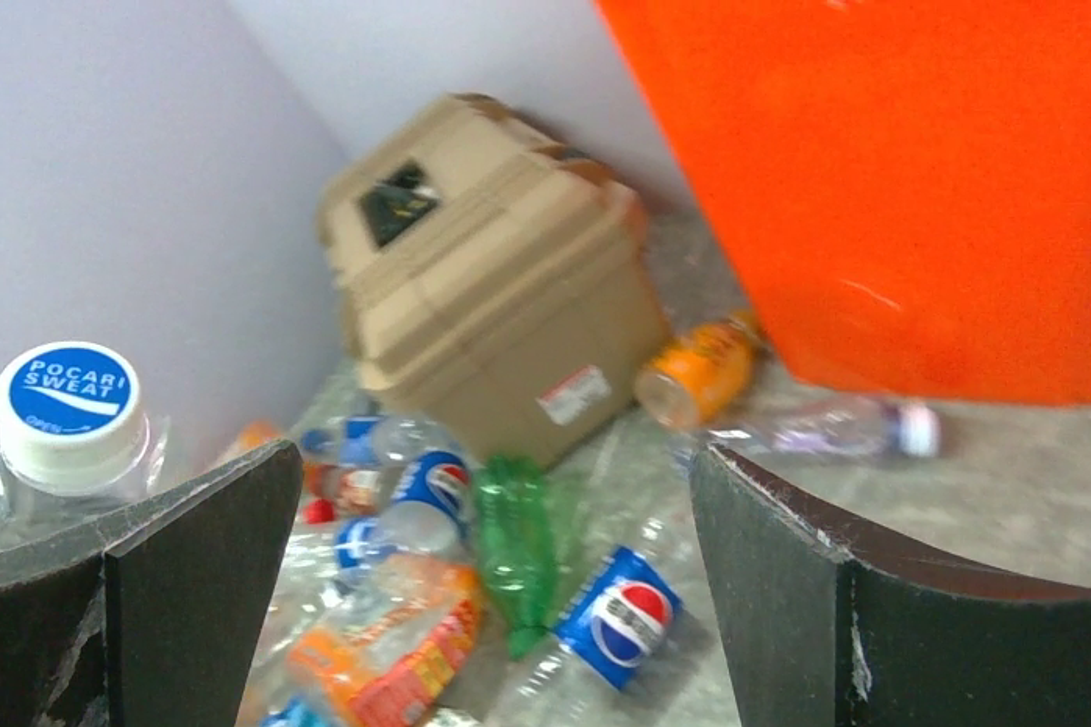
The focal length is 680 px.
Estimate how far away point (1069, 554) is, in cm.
37.5
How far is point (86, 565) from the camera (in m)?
0.078
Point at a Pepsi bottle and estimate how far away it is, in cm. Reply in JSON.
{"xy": [534, 701], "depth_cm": 48.2}
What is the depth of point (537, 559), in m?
0.511
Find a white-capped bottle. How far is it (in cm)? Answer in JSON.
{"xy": [83, 461], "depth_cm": 15.7}
